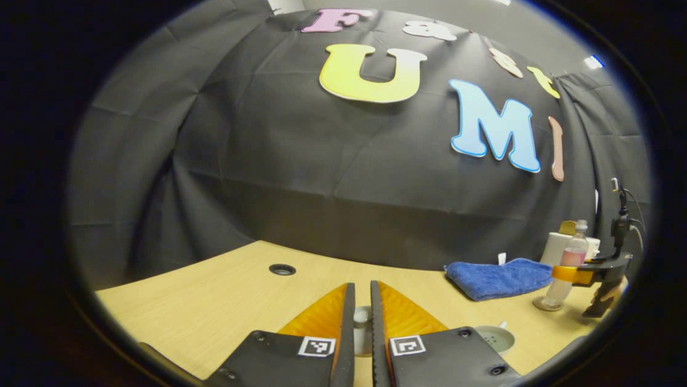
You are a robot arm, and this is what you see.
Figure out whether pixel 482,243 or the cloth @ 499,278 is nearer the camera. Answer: cloth @ 499,278
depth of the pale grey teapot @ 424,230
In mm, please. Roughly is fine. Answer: pale grey teapot not visible
